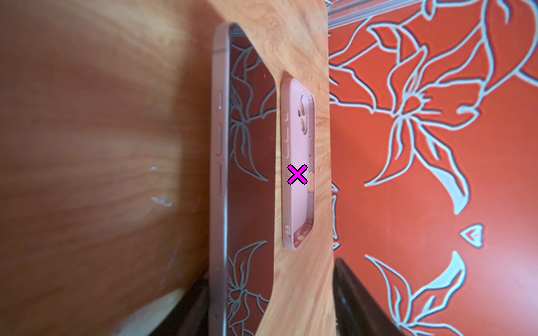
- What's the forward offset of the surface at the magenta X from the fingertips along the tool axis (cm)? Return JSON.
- {"estimate_cm": 10.7}
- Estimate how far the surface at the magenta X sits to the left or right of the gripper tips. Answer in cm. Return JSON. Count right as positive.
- {"right_cm": 2.7}
